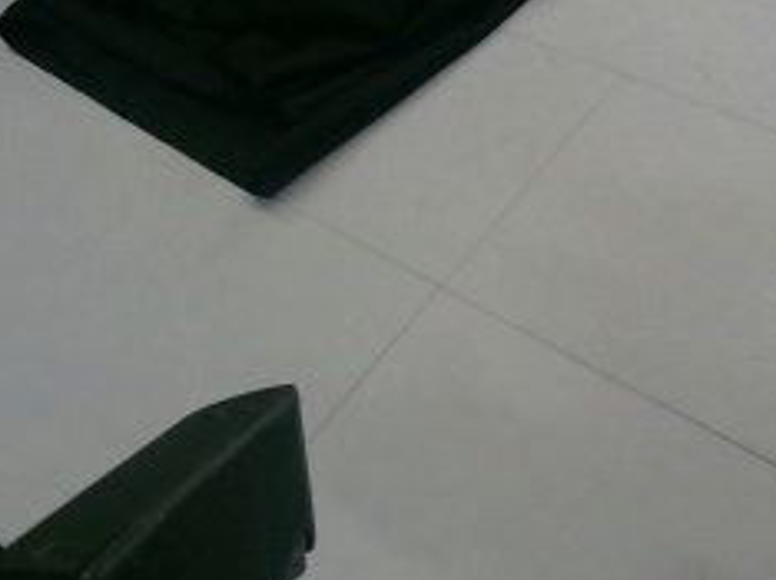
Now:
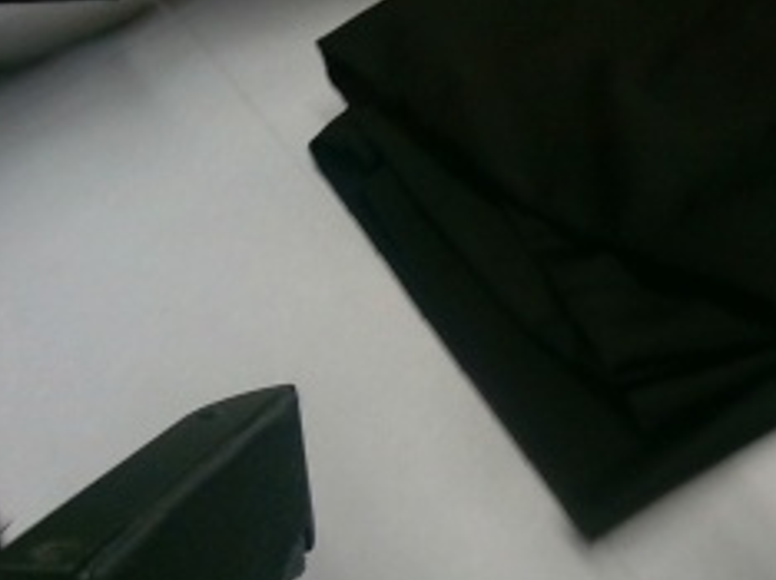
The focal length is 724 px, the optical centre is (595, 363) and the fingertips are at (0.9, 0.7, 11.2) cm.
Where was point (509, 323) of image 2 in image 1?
[191, 99]
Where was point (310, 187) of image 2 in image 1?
[7, 62]
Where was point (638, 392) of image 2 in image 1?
[287, 101]
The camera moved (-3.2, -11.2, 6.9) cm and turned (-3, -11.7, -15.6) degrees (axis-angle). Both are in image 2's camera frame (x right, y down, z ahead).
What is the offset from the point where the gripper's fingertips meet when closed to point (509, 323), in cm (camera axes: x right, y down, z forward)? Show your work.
Same point in image 1: (191, 99)
Lens distortion: small
Without the rotation = (191, 99) rotated by (3, 11.7, 15.6) degrees = (442, 2)
Parallax in y = 2 − 323 = -321 px
Pixels from centre = 2 − 363 = -361 px
Depth = (focal length × move down − pixels from centre × move ahead) ÷ parallax = (724 × (-11.2) − (-361) × 6.9) ÷ (-321) = (-8108.8 − (-2490.9)) ÷ (-321) = -5617.9 ÷ (-321) = 17.5 cm
Right of the camera = (x − centre x) × depth ÷ focal length = (509 − 595) × 17.5 ÷ 724 = -2.1 cm
Down from the camera = (y − centre y) × depth ÷ focal length = (323 − 363) × 17.5 ÷ 724 = -1.0 cm
From the fingertips = (right, down, depth) − fingertips = (-2.1, -1.0, 17.5) − (0.9, 0.7, 11.2) = (-3.0, -1.7, 6.3) cm
Between the fingers? no
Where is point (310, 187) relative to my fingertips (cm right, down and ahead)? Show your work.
Same point in image 1: (7, 62)
Lens distortion: small
Without the rotation = (7, 62) rotated by (3, 11.7, 15.6) degrees = (300, -61)
Parallax in y = -61 − 187 = -248 px
Pixels from centre = -61 − 363 = -424 px
Depth = (focal length × move down − pixels from centre × move ahead) ÷ parallax = (724 × (-11.2) − (-424) × 6.9) ÷ (-248) = (-8108.8 − (-2925.6)) ÷ (-248) = -5183.2 ÷ (-248) = 20.9 cm
Right of the camera = (x − centre x) × depth ÷ focal length = (310 − 595) × 20.9 ÷ 724 = -8.2 cm
Down from the camera = (y − centre y) × depth ÷ focal length = (187 − 363) × 20.9 ÷ 724 = -5.1 cm
From the fingertips = (right, down, depth) − fingertips = (-8.2, -5.1, 20.9) − (0.9, 0.7, 11.2) = (-9.1, -5.8, 9.7) cm
Between the fingers? no
